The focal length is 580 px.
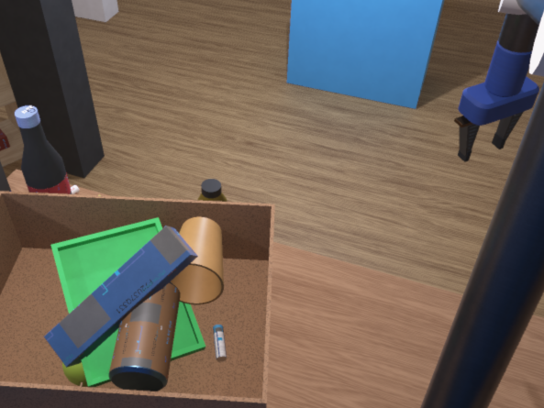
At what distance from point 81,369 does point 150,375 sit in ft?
0.392

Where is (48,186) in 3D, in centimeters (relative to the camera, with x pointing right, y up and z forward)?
(-32.8, 2.6, 82.8)

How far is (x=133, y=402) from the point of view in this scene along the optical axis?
610 mm

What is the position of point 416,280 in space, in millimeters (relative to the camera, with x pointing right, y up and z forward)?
(491, -259, 1992)

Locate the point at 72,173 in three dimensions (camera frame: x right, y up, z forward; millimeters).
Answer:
(-813, 124, 2309)

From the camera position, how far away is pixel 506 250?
375 mm

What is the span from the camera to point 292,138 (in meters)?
2.545

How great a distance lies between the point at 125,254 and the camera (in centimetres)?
76.9

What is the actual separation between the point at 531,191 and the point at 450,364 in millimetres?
161

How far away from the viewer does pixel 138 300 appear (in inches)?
25.59

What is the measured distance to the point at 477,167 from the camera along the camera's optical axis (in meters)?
2.443

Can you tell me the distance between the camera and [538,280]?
0.379 m

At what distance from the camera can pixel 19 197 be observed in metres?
0.817

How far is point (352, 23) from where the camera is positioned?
8.396 ft
